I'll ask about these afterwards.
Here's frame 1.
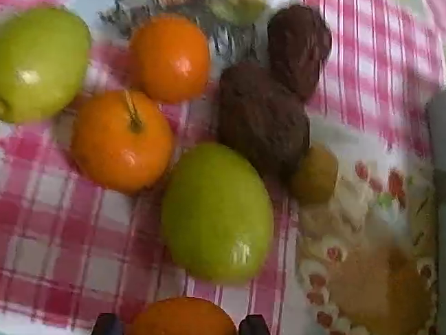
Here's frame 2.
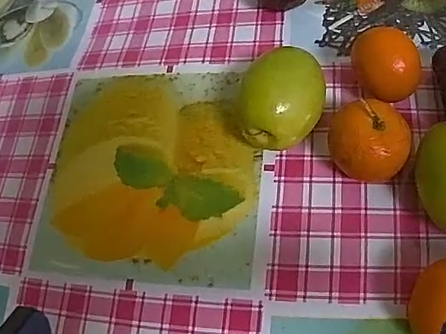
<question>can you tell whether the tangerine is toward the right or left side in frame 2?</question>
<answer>right</answer>
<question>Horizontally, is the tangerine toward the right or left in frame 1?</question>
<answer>left</answer>
